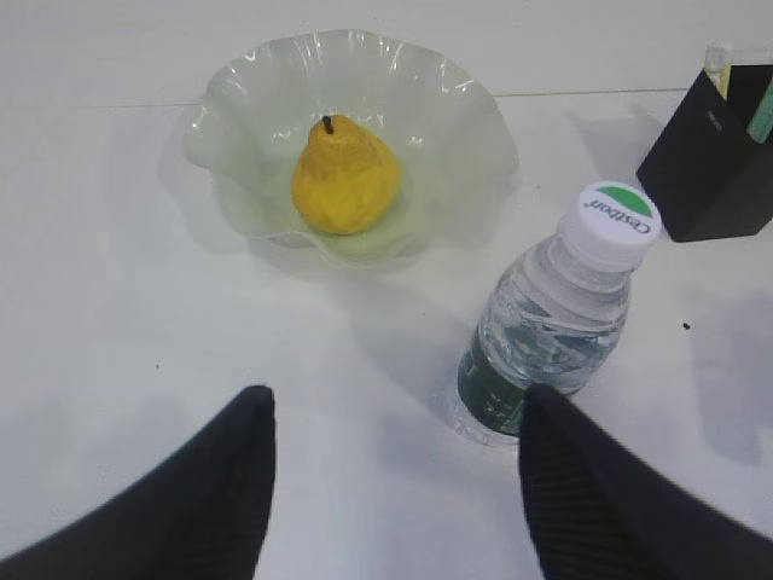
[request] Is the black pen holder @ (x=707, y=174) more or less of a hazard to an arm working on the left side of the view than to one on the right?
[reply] Less
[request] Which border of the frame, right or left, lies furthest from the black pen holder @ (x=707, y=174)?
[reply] Left
